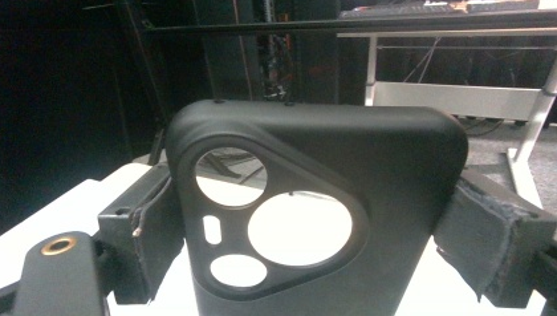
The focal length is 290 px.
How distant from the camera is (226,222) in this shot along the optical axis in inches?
3.31

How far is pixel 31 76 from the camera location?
99.3cm

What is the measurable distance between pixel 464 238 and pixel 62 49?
1391 millimetres

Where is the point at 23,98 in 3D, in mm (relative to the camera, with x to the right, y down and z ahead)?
(-883, -204, 982)

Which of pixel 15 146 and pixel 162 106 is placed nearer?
pixel 15 146

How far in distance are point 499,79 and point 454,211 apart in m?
1.868

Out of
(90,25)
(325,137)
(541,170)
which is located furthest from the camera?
(541,170)

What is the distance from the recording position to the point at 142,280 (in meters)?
0.071

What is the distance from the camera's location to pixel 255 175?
1653 millimetres

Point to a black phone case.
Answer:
(314, 213)

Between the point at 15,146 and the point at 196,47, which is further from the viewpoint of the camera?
the point at 196,47

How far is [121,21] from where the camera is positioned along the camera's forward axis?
1261 mm

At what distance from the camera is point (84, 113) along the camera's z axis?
119.8 cm

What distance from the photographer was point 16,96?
964 mm

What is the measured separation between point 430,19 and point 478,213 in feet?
3.080

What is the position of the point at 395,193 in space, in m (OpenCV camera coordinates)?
(0.032, 0.010, 0.079)

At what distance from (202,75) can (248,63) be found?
0.271 m

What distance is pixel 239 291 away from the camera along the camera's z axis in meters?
0.094
